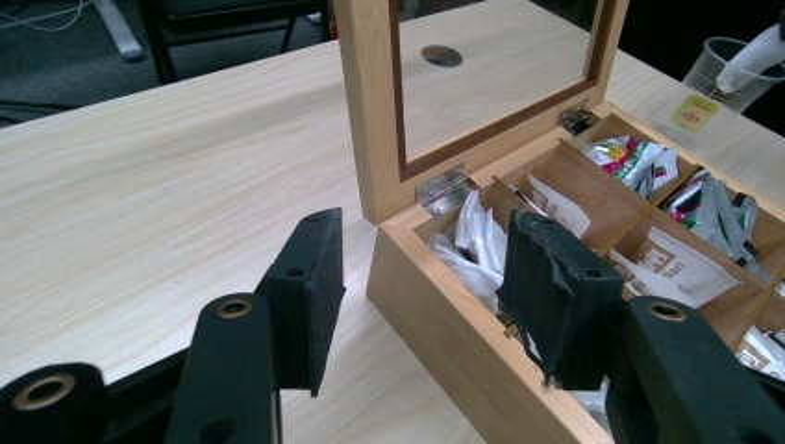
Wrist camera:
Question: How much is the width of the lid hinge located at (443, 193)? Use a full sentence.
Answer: The lid hinge located at (443, 193) is approximately 0.019 m in width.

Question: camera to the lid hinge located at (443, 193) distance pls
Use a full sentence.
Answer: The lid hinge located at (443, 193) sits 0.225 m from the camera.

